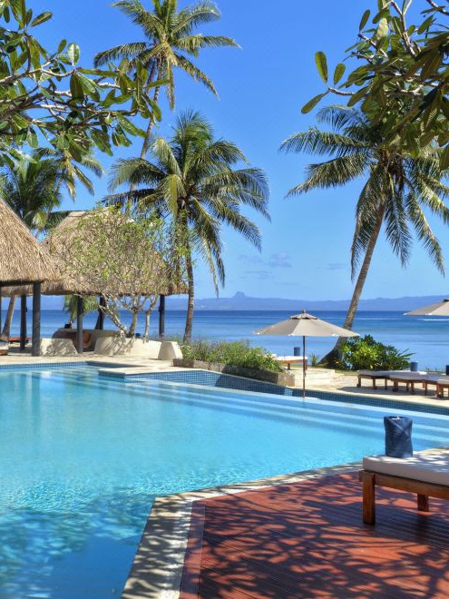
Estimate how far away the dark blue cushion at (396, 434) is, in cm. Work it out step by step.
Edges: (398, 415), (398, 457)
Actual size ≈ 27.5 cm
Size in the image = 457 - 415 = 42 px
Focal length ≈ 680 px
Depth = focal length × actual size / size in the image = 680 × 27.5 / 42 = 445.2 cm
